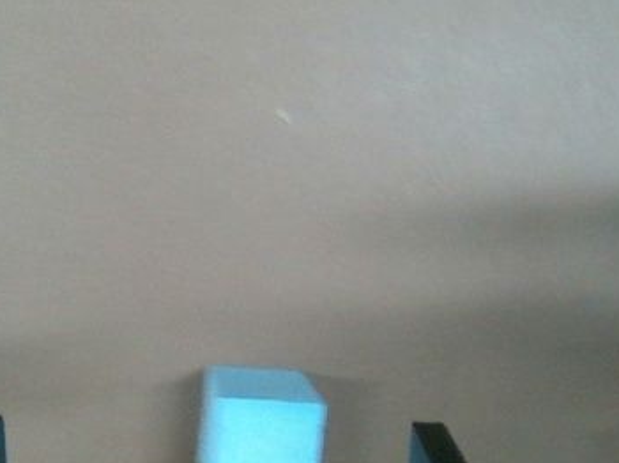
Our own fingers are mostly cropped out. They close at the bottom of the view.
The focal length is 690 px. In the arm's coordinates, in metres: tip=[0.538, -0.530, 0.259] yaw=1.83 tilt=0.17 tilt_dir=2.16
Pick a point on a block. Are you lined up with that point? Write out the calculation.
Block: at (264, 435)
Spot straight below the gripper: (170, 293)
Error right in the picture ≈ 0.046 m
Error up in the picture ≈ -0.068 m
Picture right, in the arm's axes = (cos(yaw), sin(yaw)) = (cos(1.83), sin(1.83)) = (-0.256, 0.967)
Picture up, in the arm's axes = (-sin(yaw), cos(yaw)) = (-0.967, -0.256)
Move = error right × picture right + error up × picture up = 0.046 × (-0.256, 0.967) + (-0.068) × (-0.967, -0.256) = (0.054, 0.062) m
Goal = tip + move = (0.538, -0.530) + (0.054, 0.062) = (0.592, -0.468) m
Distance to move = √(0.054² + 0.062²) = 0.082 m
Lined up (within 0.02 m)? 0.082 ≥ 0.02, so no
